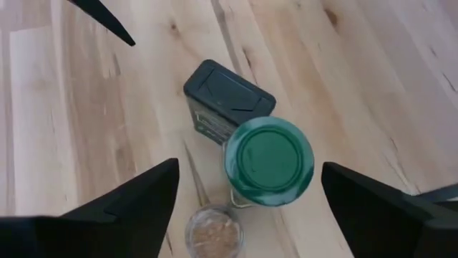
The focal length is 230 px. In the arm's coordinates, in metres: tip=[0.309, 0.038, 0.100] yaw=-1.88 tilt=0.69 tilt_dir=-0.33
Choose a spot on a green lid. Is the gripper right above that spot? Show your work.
Green lid: pixel (269, 154)
Spot straight below the gripper: (252, 171)
Gap right in the image ~ 0.009 m
Gap up in the image ~ 0.008 m
Image right, in the arm's axes = (cos(yaw), sin(yaw)) = (cos(-1.88), sin(-1.88)) = (-0.304, -0.953)
Image up, in the arm's axes = (-sin(yaw), cos(yaw)) = (0.953, -0.304)
Move = gap right * image right + gap up * image up = 0.009 * (-0.304, -0.953) + 0.008 * (0.953, -0.304) = (0.005, -0.011) m
Goal = tip + move = (0.309, 0.038) + (0.005, -0.011) = (0.314, 0.027) m
Length of the move = sqrt(0.005**2 + (-0.011)**2) = 0.012 m
Lined up (within 0.02 m)? 0.012 < 0.02, so yes
